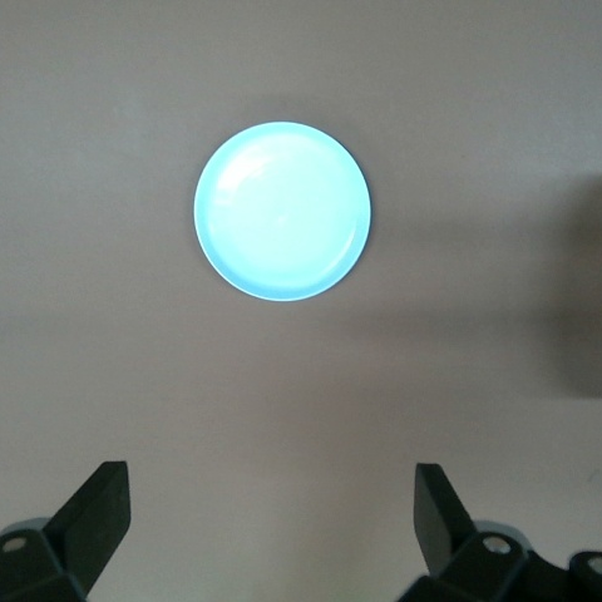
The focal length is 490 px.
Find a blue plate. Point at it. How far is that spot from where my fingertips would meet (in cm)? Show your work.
Where the fingertips would meet: pixel (271, 490), depth ~ 16.4 cm
Blue plate: pixel (282, 206), depth ~ 52.1 cm
Forward = object depth - fingertip depth = 52.1 - 16.4 = 35.7 cm
Right of the fingertips ~ -1.1 cm
Down from the fingertips ~ -16.9 cm
Total distance = sqrt(forward**2 + right**2 + down**2) = sqrt(35.7**2 + (-1.1)**2 + (-16.9)**2) = 39.5 cm
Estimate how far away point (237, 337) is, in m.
0.563
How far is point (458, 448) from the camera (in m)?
0.591
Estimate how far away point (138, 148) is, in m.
0.516
